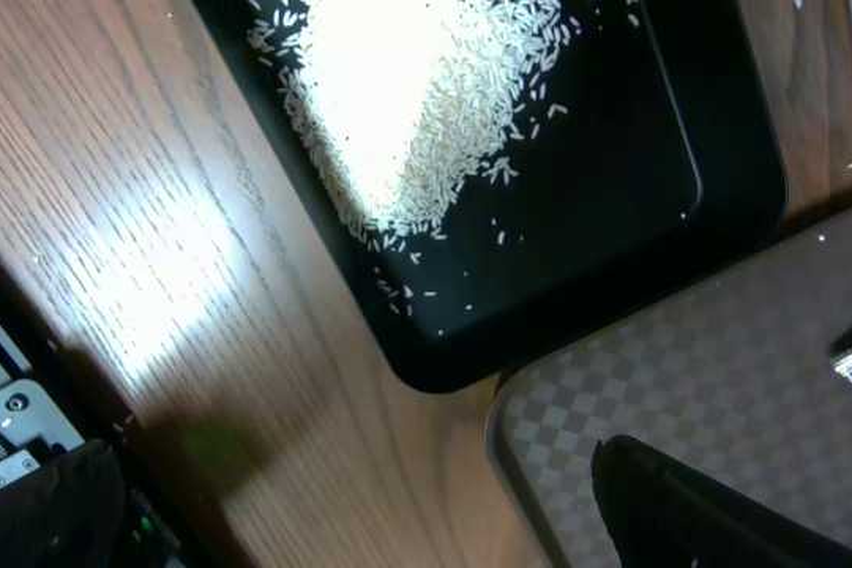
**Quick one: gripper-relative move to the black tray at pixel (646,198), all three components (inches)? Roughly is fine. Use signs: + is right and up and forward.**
(6, 0, 7)

